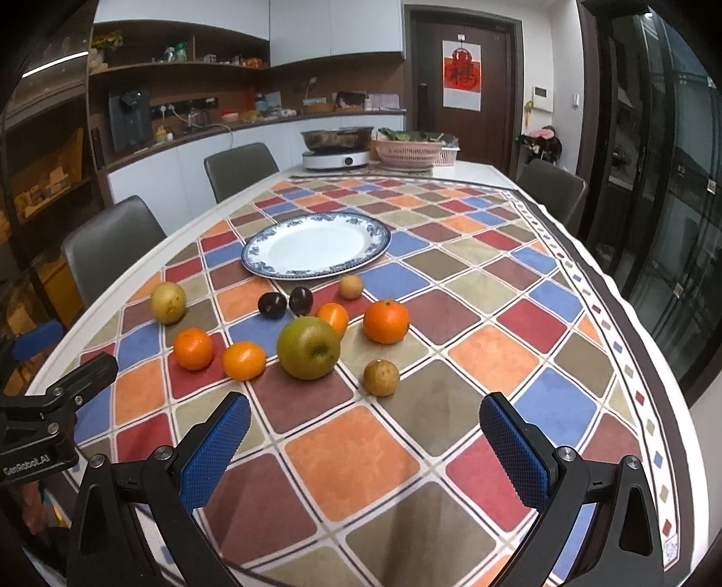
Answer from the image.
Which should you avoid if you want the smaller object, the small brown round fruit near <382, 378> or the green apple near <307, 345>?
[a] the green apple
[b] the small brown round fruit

[a]

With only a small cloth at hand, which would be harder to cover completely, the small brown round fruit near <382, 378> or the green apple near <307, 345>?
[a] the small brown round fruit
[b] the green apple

[b]

